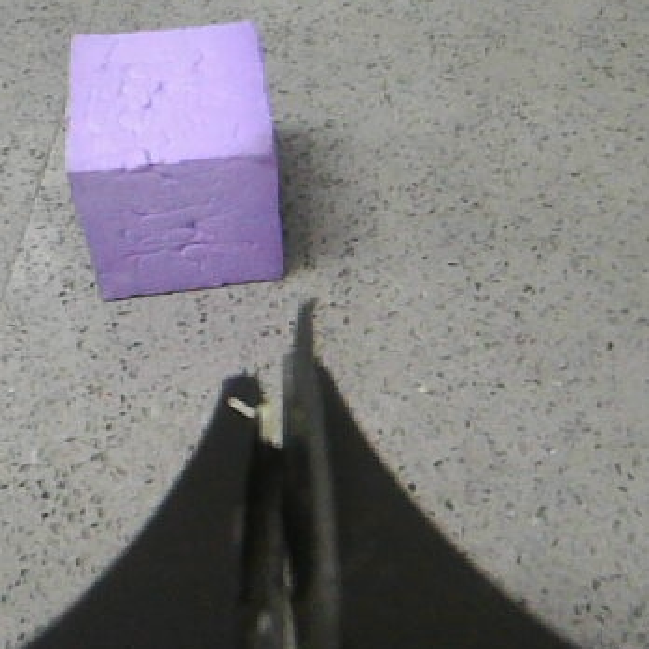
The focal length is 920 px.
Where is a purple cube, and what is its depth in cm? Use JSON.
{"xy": [170, 155], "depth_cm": 25.2}
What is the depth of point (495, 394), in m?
0.263
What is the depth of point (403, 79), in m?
0.356
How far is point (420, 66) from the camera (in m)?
0.361
